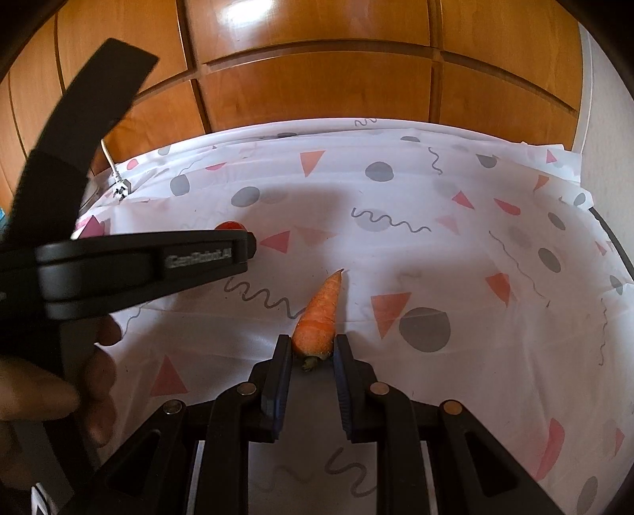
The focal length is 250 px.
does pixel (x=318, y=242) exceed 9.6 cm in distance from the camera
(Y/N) Y
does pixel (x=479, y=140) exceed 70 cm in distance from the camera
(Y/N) N
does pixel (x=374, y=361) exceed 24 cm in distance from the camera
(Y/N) N
